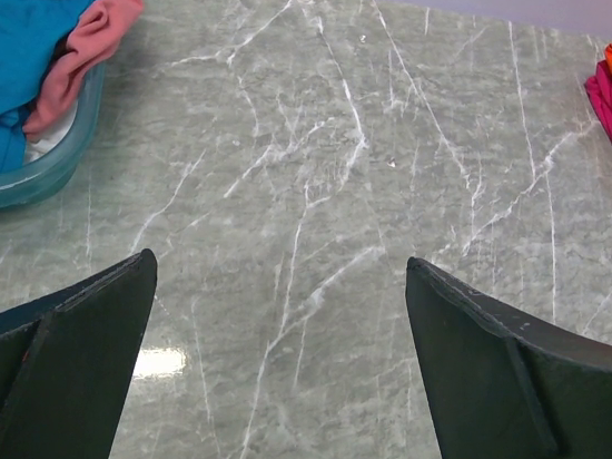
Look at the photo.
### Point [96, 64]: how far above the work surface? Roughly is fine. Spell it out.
Eighty-nine millimetres

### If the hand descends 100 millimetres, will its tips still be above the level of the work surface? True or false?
True

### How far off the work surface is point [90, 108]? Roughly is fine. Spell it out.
Eighty-two millimetres

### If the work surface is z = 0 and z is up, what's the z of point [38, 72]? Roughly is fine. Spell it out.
Ninety millimetres

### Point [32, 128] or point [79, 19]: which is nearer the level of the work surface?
Point [32, 128]

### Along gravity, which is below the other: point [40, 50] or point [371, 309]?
Point [371, 309]

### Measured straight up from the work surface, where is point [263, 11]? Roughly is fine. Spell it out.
Zero millimetres

